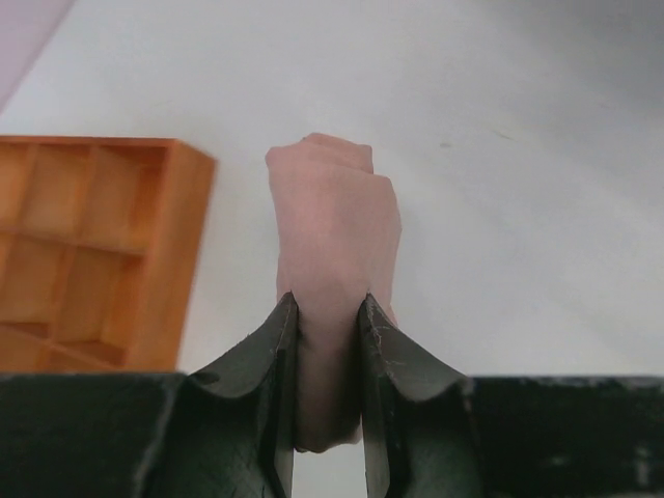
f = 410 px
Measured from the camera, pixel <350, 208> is 131 millimetres away.
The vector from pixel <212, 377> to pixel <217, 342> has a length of 258 millimetres.
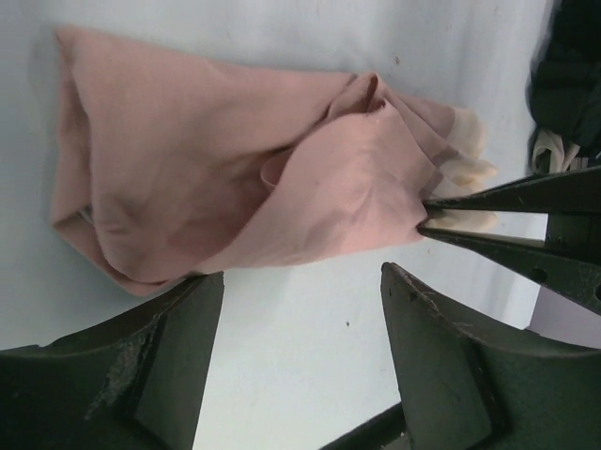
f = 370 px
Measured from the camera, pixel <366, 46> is 189 millimetres away.
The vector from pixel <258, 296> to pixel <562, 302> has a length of 668 millimetres.
